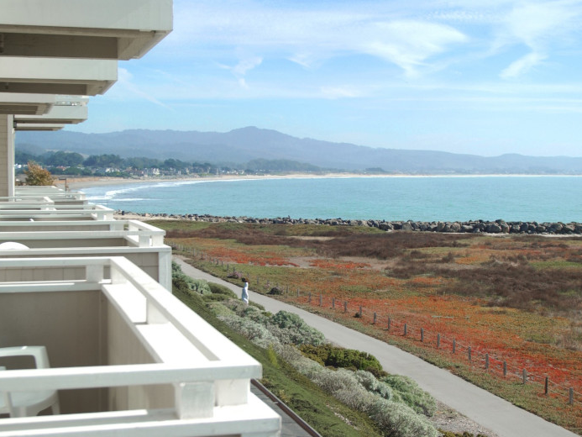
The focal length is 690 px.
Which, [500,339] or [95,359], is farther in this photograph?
[500,339]

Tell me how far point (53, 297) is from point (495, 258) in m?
49.7

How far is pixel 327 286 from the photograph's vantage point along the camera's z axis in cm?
3884

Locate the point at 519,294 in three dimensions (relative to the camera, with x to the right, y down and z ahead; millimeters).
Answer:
(12077, 4019, 36215)

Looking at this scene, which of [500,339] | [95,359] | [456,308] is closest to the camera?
[95,359]

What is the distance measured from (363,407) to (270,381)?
3258 mm

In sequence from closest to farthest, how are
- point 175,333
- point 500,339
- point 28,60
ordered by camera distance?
1. point 175,333
2. point 28,60
3. point 500,339

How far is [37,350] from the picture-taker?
5.04 meters

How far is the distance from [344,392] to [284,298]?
60.1 feet

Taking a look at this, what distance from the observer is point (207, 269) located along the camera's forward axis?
134 feet

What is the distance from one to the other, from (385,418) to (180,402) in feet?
37.5

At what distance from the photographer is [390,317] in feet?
97.5

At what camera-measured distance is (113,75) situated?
11566mm

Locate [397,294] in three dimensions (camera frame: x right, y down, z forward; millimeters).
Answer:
(5684, 4050, 36617)

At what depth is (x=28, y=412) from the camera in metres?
4.15

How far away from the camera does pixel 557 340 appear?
2645 cm

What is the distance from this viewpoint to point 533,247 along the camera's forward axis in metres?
62.7

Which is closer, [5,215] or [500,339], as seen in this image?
[5,215]

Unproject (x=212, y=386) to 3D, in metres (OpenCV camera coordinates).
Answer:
(-0.28, 0.60, 2.47)

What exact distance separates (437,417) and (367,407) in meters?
2.75

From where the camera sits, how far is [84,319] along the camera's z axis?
5627mm

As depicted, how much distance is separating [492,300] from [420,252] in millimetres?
21359

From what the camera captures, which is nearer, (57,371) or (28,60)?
(57,371)
